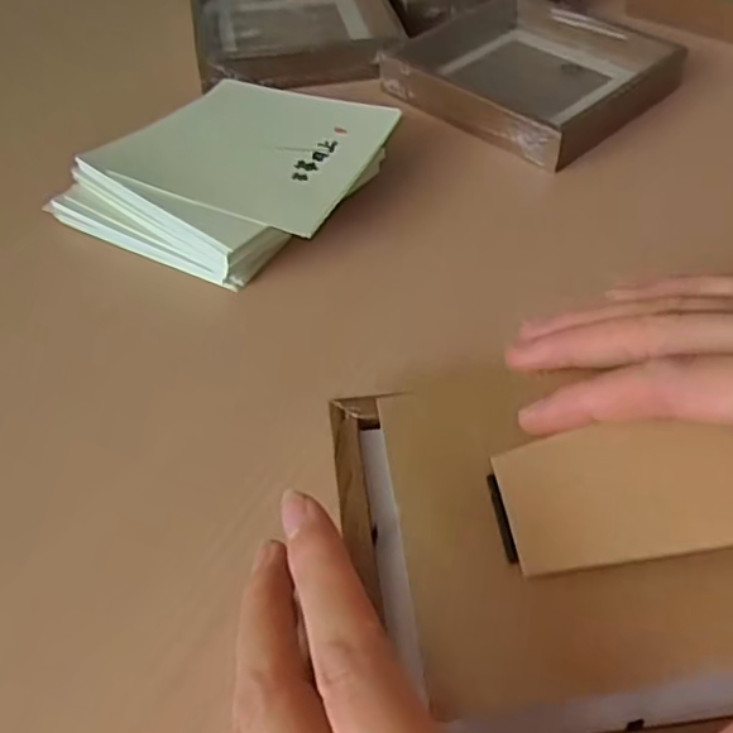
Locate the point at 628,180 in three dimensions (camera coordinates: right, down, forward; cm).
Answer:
(15.9, -11.3, 46.0)

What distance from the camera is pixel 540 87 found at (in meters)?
0.441

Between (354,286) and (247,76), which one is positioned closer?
(354,286)

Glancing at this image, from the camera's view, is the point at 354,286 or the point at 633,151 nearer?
the point at 354,286

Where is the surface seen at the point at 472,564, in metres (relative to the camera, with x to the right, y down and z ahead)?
(0.029, 0.053, 0.205)

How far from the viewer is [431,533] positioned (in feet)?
0.700

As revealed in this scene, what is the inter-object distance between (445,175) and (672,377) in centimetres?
21.1

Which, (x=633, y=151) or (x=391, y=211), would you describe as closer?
(x=391, y=211)

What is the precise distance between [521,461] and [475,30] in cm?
32.8

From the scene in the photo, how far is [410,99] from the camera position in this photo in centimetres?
41.9

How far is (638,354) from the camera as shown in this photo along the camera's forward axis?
222 millimetres

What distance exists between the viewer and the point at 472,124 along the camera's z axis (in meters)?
0.396

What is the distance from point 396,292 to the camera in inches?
13.01

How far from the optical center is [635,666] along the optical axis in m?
0.181

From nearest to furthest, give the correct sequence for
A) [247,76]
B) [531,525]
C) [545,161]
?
[531,525]
[545,161]
[247,76]

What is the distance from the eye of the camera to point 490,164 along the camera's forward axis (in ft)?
1.293

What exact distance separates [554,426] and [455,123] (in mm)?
236

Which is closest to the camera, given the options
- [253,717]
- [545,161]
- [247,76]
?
[253,717]

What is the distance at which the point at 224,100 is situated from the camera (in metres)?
0.370

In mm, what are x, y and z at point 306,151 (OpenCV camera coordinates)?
(-28, -99, 350)

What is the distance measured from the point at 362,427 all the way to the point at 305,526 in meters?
0.080

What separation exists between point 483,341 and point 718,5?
28.6cm

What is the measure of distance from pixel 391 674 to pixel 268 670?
0.116 feet
